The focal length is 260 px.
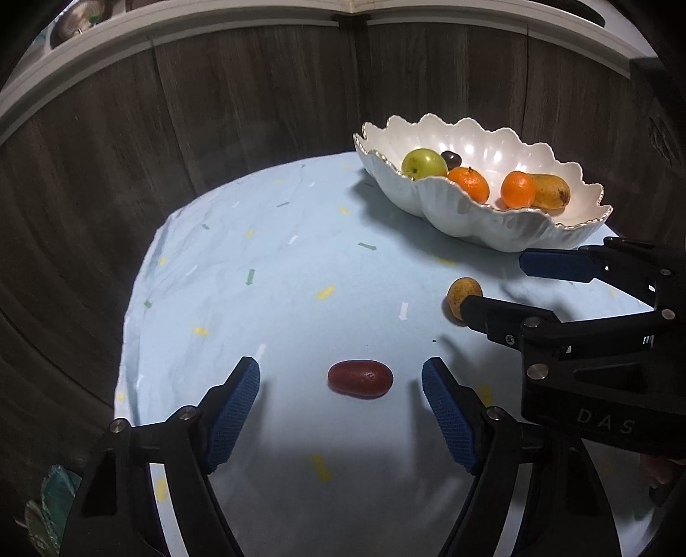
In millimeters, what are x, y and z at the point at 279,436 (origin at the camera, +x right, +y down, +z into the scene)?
(-31, 75, 118)

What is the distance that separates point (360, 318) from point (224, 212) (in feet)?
0.700

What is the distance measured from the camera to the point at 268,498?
0.310 feet

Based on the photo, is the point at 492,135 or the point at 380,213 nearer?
the point at 380,213

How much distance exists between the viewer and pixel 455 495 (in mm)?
89

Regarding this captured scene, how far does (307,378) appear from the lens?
0.141 meters

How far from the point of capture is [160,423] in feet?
0.199

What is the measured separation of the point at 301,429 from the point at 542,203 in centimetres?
31.4

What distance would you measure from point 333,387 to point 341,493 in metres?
0.057

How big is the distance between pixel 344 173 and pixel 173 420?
331 millimetres

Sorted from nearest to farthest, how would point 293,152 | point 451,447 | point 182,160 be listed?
1. point 451,447
2. point 182,160
3. point 293,152

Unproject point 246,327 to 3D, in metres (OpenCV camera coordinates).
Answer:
(-0.062, 0.025, 0.166)

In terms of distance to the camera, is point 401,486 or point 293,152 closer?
point 401,486

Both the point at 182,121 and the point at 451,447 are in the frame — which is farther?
the point at 182,121

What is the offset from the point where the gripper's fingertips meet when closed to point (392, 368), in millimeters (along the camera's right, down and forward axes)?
(30, 9, 12)

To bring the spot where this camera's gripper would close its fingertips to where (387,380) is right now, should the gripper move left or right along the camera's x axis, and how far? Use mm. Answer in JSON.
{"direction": "right", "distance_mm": 24}

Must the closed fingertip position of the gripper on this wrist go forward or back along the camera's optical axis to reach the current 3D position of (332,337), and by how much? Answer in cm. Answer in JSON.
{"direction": "forward", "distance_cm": 2.8}

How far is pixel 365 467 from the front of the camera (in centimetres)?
10.5

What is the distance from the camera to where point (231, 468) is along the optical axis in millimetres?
104

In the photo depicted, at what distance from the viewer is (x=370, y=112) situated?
1.744ft

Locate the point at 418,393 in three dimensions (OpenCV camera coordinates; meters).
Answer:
(0.042, 0.055, 0.130)

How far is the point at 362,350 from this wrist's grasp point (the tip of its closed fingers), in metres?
0.025

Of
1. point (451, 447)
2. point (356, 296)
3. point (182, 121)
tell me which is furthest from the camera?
point (182, 121)

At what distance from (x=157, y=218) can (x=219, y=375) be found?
0.325 meters

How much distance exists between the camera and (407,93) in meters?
0.440

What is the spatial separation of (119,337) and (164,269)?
27.3 cm

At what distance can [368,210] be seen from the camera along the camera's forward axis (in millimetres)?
255
